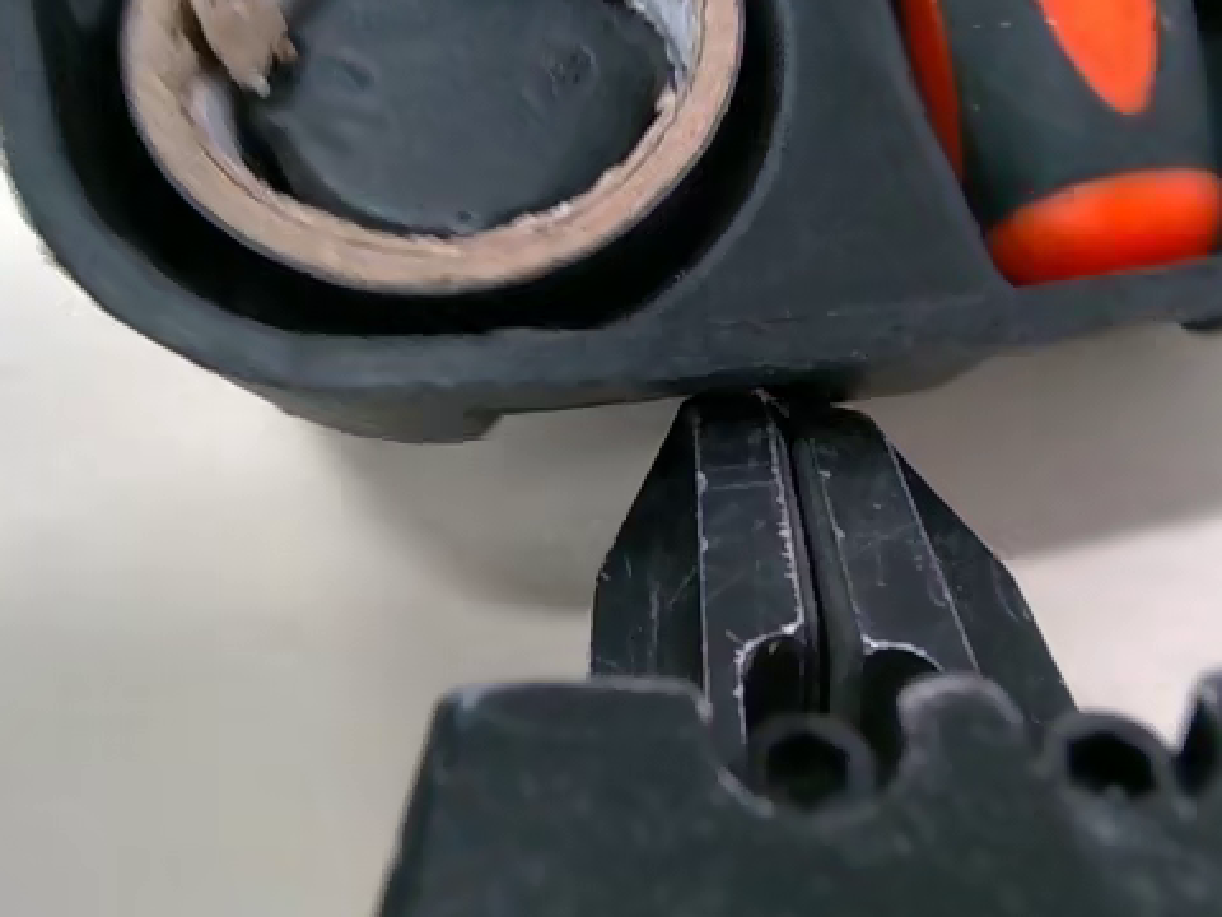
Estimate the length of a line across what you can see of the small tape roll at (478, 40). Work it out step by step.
Actual size ≈ 5.2 cm
Edge pixels: (123, 40), (742, 40)
Apparent size = 742 - 123 = 619 px
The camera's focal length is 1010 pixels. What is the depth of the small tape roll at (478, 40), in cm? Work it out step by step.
Distance = focal length * actual size / apparent size = 1010 * 5.2 / 619 = 8.5 cm
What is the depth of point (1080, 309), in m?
0.09
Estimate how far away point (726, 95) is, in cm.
9.0
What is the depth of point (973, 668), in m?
0.06
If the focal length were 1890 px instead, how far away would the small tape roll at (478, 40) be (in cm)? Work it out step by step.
Distance = focal length * actual size / apparent size = 1890 * 5.2 / 619 = 15.9 cm
